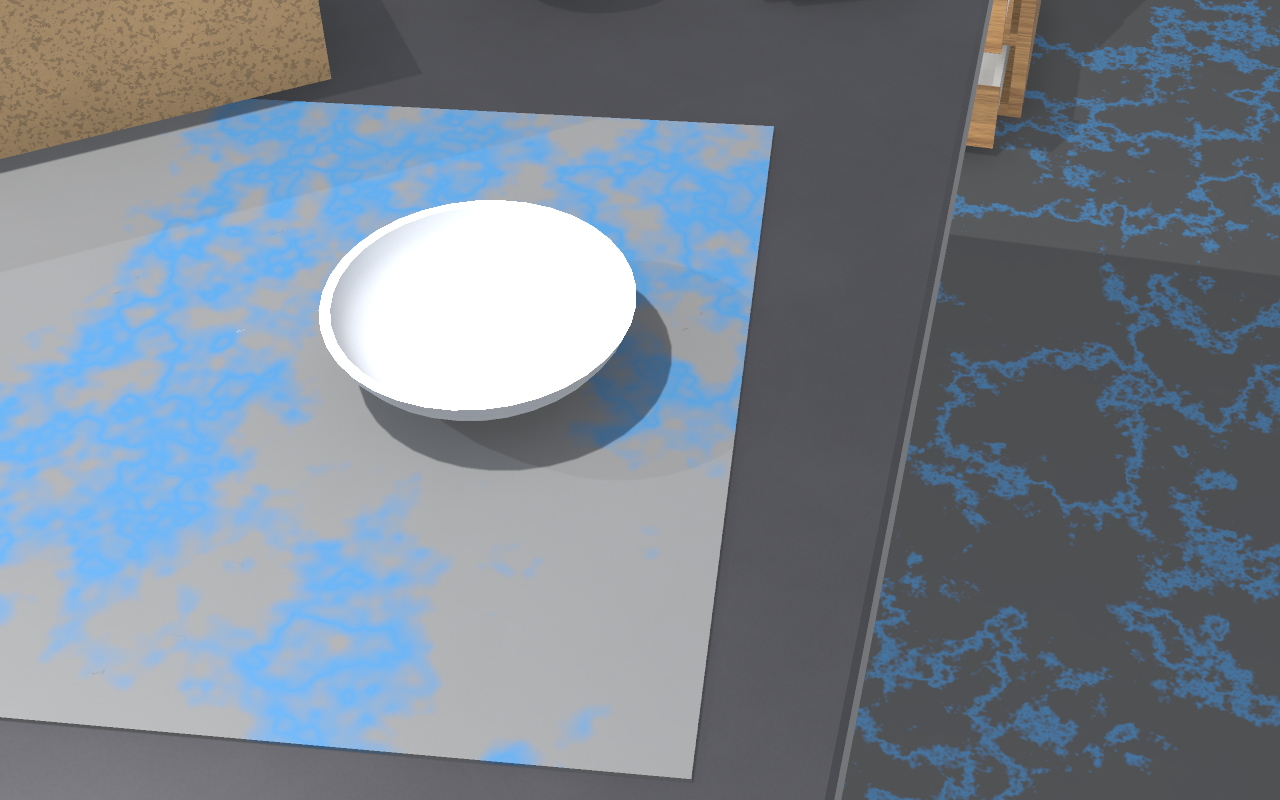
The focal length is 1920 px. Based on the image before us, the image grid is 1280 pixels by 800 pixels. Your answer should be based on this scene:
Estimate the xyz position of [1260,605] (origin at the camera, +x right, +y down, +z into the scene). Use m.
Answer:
(0.532, 0.176, 1.642)

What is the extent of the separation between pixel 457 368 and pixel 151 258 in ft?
0.36

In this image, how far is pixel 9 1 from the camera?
569mm

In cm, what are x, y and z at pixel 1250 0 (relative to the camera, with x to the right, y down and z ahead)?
(73.6, -48.2, 231.0)

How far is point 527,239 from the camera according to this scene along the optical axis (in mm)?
546

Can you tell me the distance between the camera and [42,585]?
0.47 metres

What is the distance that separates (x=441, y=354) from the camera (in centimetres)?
52.6

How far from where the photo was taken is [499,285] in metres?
0.55

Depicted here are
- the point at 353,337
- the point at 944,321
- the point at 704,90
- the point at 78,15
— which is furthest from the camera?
the point at 944,321

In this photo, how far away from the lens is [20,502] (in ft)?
1.63

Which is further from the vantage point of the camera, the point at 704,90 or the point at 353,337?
the point at 704,90

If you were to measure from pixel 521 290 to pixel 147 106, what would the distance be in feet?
0.50

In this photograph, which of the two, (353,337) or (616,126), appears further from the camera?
(616,126)

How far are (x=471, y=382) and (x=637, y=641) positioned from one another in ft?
0.32

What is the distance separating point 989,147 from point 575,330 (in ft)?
5.33

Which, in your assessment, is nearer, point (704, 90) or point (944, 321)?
point (704, 90)

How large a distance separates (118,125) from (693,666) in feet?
0.93

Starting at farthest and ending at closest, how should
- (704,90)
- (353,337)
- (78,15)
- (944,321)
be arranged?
1. (944,321)
2. (704,90)
3. (78,15)
4. (353,337)

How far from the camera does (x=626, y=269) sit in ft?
1.72

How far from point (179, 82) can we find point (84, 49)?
32 mm

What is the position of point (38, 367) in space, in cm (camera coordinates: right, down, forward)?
(-16.7, -0.9, 53.2)

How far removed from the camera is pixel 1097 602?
1.65 metres

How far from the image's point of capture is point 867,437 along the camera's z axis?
506 millimetres
